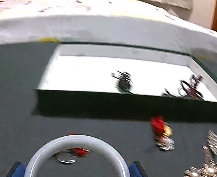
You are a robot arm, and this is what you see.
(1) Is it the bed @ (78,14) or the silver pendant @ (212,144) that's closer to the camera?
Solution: Going with the silver pendant.
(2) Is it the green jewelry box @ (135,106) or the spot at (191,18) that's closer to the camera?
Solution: Going with the green jewelry box @ (135,106).
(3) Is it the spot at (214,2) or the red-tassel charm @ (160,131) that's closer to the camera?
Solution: Going with the red-tassel charm @ (160,131).
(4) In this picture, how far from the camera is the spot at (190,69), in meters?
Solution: Estimated at 0.434 meters.
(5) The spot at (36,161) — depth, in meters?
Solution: That's 0.103 meters.
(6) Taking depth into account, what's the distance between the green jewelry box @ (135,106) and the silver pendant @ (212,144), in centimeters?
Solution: Roughly 12.2 centimeters.
